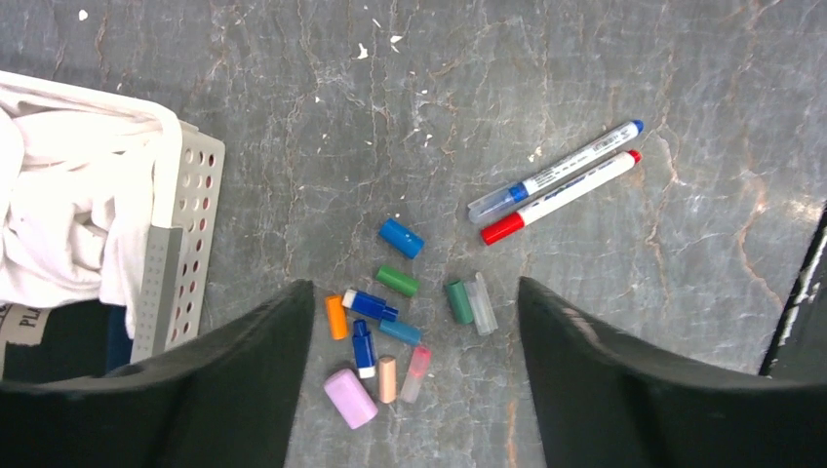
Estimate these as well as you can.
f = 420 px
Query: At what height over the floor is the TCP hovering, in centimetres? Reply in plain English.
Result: The tool tip's height over the floor is 15.8 centimeters.
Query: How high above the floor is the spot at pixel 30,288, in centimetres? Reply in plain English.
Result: The spot at pixel 30,288 is 8.3 centimeters above the floor.
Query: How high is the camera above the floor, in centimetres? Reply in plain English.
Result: The lens's height over the floor is 30.6 centimeters.
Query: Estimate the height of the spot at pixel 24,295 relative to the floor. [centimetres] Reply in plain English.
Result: Measured up from the floor, the spot at pixel 24,295 is at 8.4 centimeters.
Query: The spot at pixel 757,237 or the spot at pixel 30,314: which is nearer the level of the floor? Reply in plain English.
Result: The one that's lower is the spot at pixel 757,237.
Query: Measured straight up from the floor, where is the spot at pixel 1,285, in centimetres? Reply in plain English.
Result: Relative to the floor, the height of the spot at pixel 1,285 is 8.9 centimeters.
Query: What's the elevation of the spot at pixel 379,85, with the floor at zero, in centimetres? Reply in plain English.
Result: Measured up from the floor, the spot at pixel 379,85 is at 0.0 centimeters.
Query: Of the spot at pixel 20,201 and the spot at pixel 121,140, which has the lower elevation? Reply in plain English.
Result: Of the spot at pixel 20,201 and the spot at pixel 121,140, the spot at pixel 121,140 is lower.
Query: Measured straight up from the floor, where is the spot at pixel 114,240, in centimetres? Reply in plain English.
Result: Measured up from the floor, the spot at pixel 114,240 is at 8.9 centimeters.
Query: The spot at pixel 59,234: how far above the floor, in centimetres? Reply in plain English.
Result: Relative to the floor, the height of the spot at pixel 59,234 is 9.4 centimeters.
